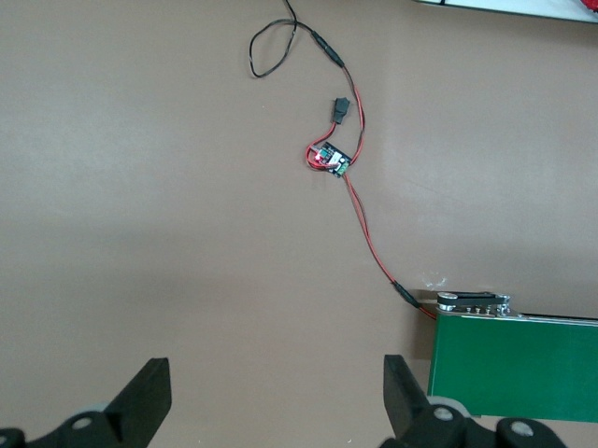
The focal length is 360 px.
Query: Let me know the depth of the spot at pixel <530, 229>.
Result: 58.1 centimeters
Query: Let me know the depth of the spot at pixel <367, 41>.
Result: 54.6 centimeters
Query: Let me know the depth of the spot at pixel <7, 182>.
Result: 54.9 centimeters
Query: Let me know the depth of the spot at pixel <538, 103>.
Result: 56.2 centimeters
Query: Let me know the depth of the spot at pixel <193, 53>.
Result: 54.0 centimeters
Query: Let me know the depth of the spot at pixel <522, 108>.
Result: 56.2 centimeters
